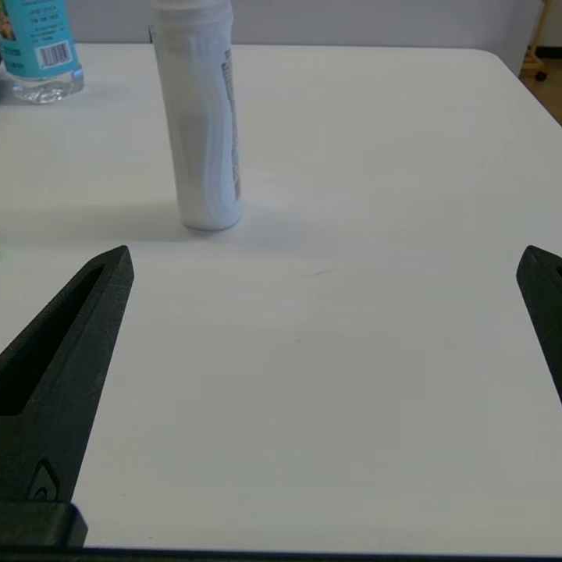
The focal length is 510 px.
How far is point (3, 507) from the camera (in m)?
0.062
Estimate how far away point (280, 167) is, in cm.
40.6
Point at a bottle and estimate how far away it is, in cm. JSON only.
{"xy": [190, 30], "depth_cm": 25.5}
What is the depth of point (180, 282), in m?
0.304
